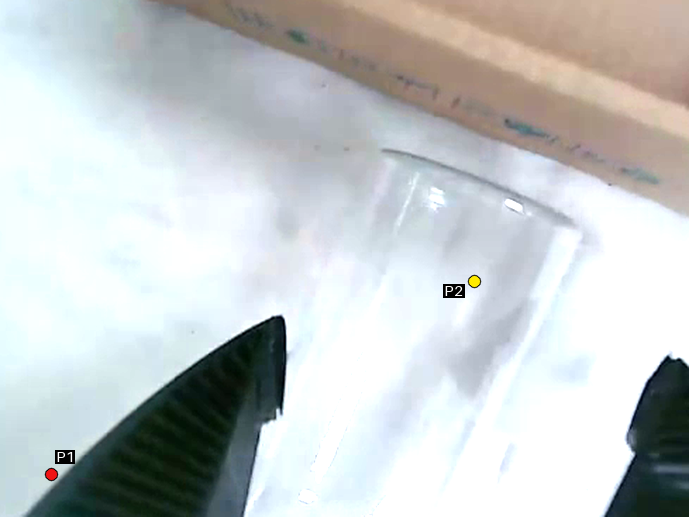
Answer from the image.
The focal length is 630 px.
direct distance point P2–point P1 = 0.114 meters
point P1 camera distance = 0.156 meters
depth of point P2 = 0.151 meters
